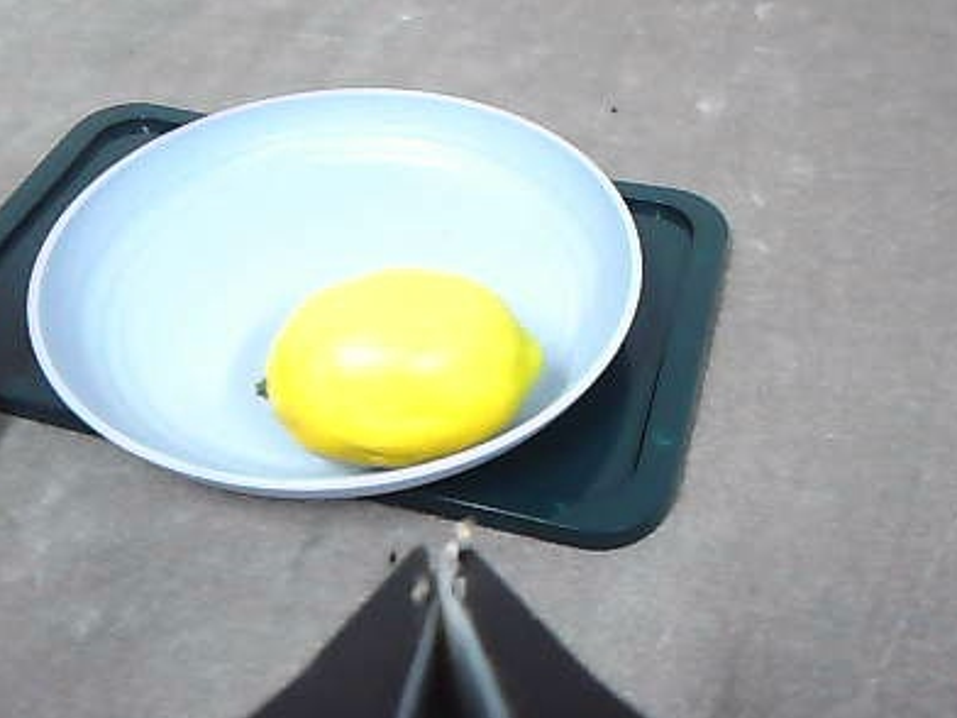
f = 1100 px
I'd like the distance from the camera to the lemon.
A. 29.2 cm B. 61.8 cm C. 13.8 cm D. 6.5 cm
A
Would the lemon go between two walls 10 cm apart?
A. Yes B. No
A
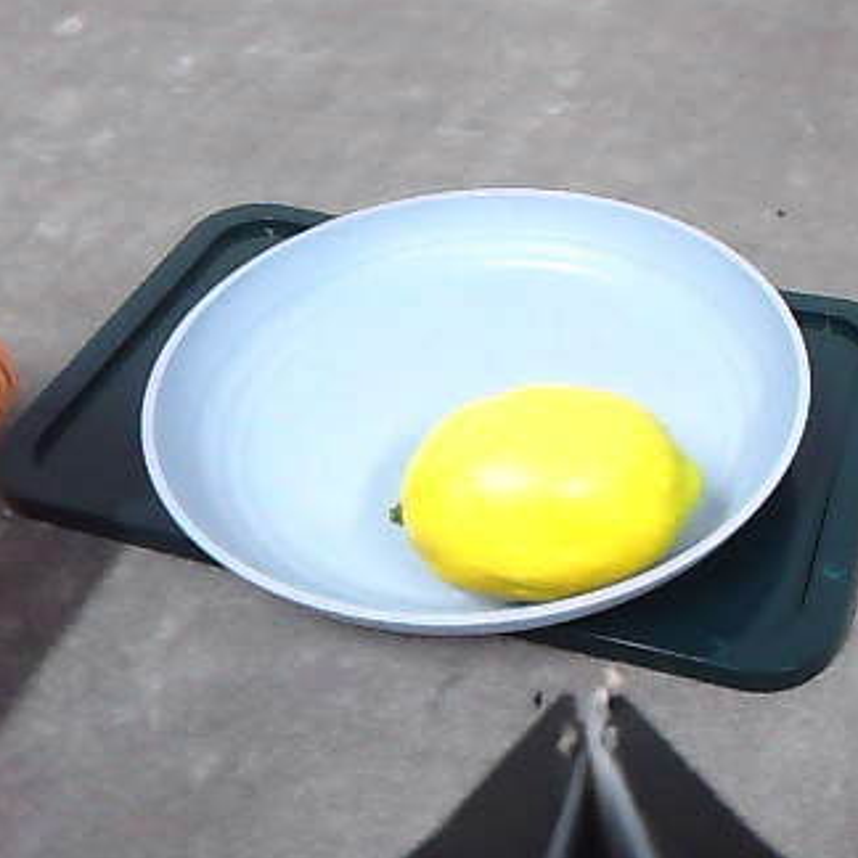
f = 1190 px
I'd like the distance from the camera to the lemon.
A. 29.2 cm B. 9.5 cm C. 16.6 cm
A
